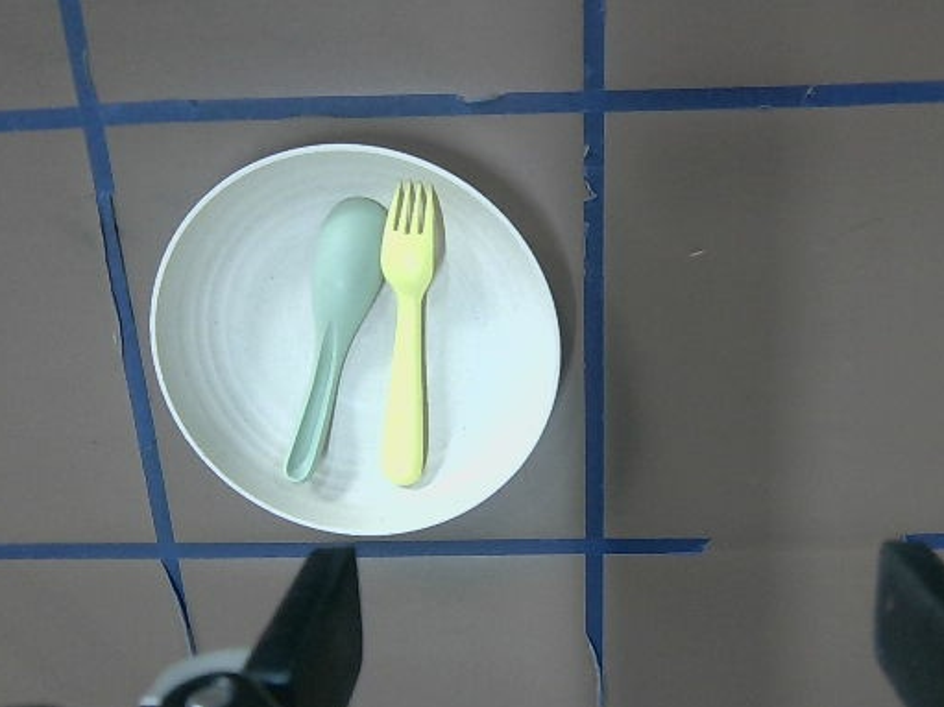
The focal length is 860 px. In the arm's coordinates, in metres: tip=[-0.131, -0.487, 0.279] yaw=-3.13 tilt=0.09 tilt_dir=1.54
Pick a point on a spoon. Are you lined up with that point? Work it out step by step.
Spoon: at (348, 277)
Spot straight below the gripper: (591, 258)
Offset right in the picture ≈ -0.116 m
Offset up in the picture ≈ -0.004 m
Picture right, in the arm's axes = (cos(yaw), sin(yaw)) = (cos(-3.13), sin(-3.13)) = (-1.000, -0.012)
Picture up, in the arm's axes = (-sin(yaw), cos(yaw)) = (0.012, -1.000)
Move = offset right × picture right + offset up × picture up = -0.116 × (-1.000, -0.012) + (-0.004) × (0.012, -1.000) = (0.116, 0.005) m
Target = tip + move = (-0.131, -0.487) + (0.116, 0.005) = (-0.015, -0.482) m
Distance to move = √(0.116² + 0.005²) = 0.116 m
Lined up (within 0.02 m)? 0.116 ≥ 0.02, so no
